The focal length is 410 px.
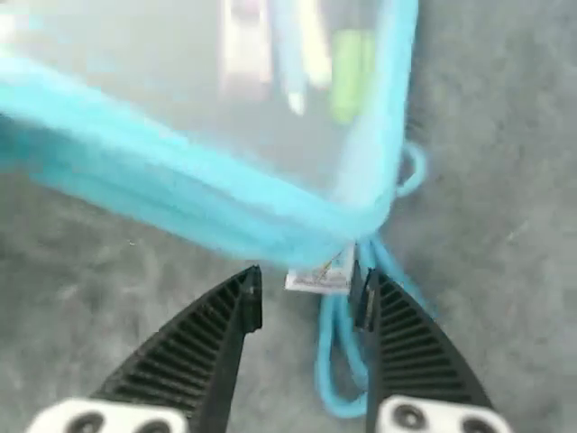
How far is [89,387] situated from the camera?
16.5 centimetres

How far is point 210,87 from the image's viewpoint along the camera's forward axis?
0.19 metres

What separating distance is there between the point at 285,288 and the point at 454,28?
16.3 centimetres

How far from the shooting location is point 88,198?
0.17 metres

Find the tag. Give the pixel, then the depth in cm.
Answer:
[317, 275], 17.2 cm

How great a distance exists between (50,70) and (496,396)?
0.25 metres

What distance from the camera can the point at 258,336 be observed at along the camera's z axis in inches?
6.87

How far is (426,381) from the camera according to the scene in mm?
87

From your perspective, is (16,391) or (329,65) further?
(329,65)

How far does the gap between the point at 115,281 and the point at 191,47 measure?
112 millimetres

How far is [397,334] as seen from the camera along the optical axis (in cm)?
10.2

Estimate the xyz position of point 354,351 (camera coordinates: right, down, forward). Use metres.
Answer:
(0.025, 0.058, 0.175)

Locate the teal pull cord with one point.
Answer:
(335, 361)

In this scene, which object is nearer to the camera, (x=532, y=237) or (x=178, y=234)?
(x=178, y=234)

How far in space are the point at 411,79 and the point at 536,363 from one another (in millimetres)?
147

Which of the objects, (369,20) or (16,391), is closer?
(16,391)

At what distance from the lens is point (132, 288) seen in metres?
0.17

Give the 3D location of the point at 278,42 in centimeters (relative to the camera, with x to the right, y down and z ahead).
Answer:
(-0.9, -8.4, 19.6)

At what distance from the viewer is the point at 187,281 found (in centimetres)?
17.4
